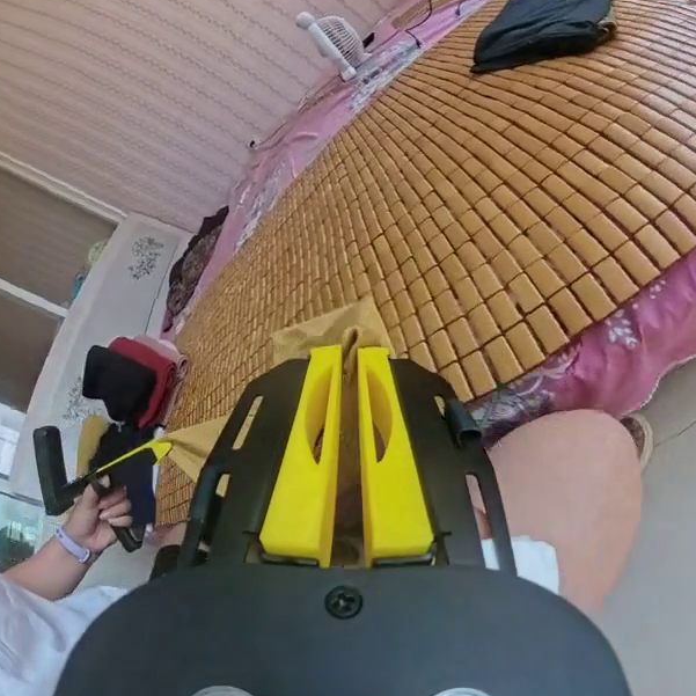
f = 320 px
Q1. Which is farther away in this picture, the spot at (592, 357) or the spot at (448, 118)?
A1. the spot at (448, 118)

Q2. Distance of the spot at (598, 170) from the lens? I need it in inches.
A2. about 9.6 in

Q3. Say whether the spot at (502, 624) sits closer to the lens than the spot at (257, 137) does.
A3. yes

